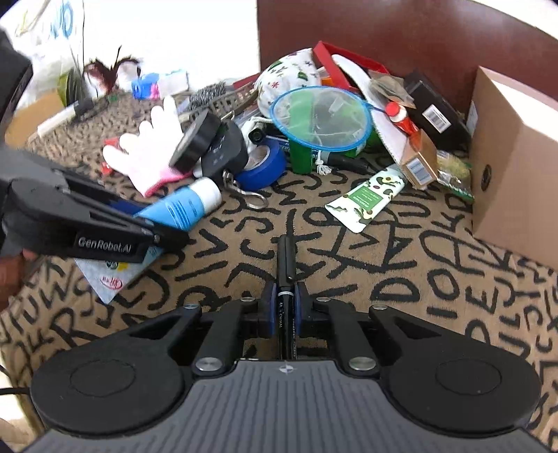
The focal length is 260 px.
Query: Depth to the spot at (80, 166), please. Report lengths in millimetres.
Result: 333
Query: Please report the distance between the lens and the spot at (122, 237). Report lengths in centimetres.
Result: 11.4
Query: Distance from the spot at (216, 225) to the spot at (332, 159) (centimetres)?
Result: 14.0
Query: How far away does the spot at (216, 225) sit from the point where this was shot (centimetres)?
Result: 22.0
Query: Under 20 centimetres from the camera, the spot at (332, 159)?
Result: No.
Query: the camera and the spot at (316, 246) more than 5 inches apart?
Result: Yes.
